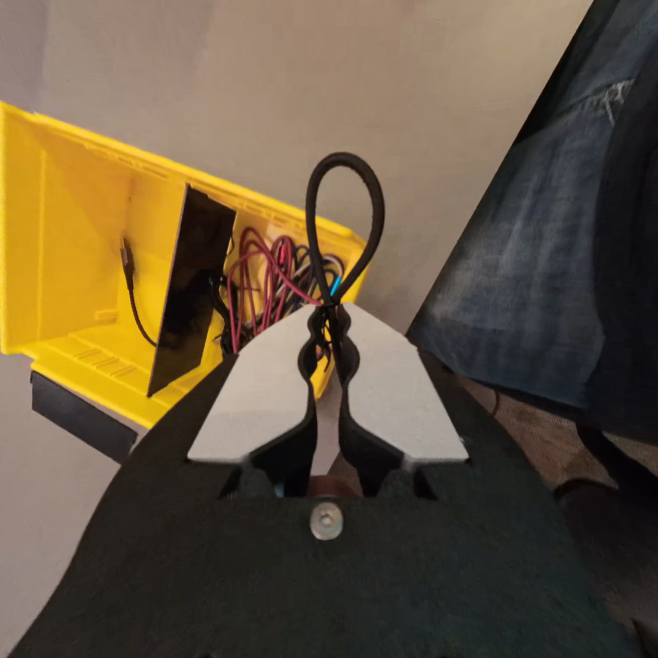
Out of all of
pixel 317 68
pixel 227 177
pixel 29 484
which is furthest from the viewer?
pixel 29 484

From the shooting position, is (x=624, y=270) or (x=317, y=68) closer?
(x=624, y=270)

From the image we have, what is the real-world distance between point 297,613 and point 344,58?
1.094ft

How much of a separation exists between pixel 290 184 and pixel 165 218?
14.7 centimetres

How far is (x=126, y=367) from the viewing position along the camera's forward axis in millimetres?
293

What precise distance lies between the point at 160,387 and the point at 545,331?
36.2cm

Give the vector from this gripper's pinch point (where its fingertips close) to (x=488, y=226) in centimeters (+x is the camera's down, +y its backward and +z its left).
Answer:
(-8.6, -11.6, -15.0)

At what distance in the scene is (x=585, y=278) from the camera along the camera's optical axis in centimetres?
22.1

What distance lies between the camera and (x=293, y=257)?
0.280 m

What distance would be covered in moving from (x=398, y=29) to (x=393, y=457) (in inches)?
12.42

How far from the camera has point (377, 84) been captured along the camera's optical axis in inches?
9.19

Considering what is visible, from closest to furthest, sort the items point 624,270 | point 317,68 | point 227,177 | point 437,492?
point 437,492, point 624,270, point 317,68, point 227,177

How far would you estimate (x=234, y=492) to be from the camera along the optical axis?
0.060 m

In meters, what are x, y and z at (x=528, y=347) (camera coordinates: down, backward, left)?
(0.017, -0.252, -0.182)

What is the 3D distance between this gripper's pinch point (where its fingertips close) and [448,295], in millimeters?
182

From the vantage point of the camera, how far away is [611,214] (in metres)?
0.206

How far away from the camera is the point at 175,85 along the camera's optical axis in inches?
10.63

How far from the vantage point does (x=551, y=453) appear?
942 mm

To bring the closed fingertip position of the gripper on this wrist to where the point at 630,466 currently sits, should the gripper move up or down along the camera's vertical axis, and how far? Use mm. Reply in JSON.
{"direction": "down", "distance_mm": 184}

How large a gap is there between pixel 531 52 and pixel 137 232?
0.398 meters

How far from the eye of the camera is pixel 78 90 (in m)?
0.293

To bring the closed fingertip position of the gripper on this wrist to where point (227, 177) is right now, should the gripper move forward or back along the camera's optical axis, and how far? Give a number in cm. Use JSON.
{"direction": "forward", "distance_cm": 13.8}

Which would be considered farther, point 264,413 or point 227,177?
point 227,177

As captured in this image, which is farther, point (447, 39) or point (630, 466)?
point (630, 466)

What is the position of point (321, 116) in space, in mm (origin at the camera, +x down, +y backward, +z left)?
(-192, -249, 7)

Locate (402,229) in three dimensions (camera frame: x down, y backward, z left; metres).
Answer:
(-0.092, -0.256, -0.068)

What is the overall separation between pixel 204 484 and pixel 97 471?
558mm
